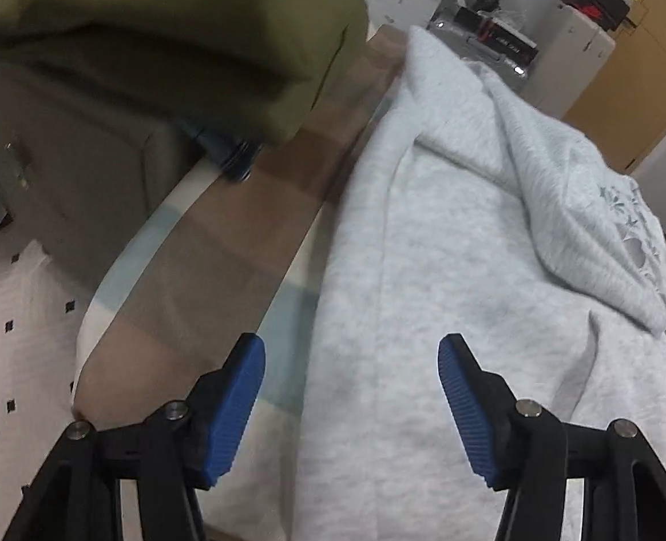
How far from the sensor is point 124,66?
4.83 inches

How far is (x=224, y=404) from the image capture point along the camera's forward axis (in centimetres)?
8.1

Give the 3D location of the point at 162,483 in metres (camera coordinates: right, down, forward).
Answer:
(-0.034, 0.042, 0.054)

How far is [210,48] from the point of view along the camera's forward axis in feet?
0.398

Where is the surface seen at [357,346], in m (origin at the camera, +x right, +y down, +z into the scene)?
(0.010, 0.032, 0.144)

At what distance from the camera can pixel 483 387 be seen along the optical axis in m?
0.083

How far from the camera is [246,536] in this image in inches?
4.29

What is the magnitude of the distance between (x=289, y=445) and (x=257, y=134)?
14.4cm

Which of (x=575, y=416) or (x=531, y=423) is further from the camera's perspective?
(x=575, y=416)

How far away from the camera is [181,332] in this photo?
0.494 feet

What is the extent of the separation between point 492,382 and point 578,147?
1.263ft

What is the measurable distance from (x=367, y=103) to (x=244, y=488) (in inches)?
11.92

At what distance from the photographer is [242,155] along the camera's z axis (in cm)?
19.2

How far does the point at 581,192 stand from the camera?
0.263m

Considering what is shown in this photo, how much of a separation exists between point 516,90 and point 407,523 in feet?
4.964

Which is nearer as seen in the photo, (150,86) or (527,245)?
(150,86)
